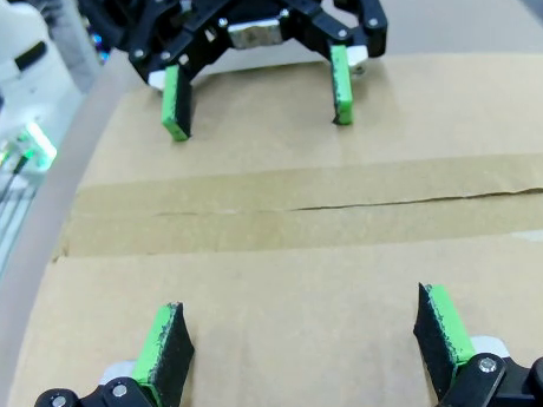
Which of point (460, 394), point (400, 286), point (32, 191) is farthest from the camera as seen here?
point (32, 191)

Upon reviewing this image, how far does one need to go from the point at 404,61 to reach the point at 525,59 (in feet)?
0.276

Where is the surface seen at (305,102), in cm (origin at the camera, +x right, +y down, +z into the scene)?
(1.9, -5.7, 23.6)

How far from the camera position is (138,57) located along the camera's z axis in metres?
0.237

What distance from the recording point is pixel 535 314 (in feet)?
0.433

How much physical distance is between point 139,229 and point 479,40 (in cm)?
44.8

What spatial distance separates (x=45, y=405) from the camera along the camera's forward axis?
8.5cm

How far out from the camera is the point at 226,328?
0.504 feet

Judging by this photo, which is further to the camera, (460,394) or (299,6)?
(299,6)

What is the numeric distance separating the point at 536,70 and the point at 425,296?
0.634ft

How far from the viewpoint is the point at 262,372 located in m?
0.140

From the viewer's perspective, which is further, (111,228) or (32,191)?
(32,191)

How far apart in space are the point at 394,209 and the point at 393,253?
22mm

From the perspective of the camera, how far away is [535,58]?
23.3 centimetres

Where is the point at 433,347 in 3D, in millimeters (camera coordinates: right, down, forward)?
(47, 42, 114)

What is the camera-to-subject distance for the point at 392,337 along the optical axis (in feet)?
0.459

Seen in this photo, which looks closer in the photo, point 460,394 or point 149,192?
point 460,394

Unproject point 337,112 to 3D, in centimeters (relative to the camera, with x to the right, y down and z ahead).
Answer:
(3.3, -4.6, 21.3)

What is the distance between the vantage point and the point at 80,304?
169mm

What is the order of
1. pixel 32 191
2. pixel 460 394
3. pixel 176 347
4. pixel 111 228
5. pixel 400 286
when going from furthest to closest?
pixel 32 191 → pixel 111 228 → pixel 400 286 → pixel 176 347 → pixel 460 394

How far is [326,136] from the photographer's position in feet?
0.704

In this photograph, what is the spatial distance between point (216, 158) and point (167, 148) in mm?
33

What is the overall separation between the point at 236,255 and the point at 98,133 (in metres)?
0.328
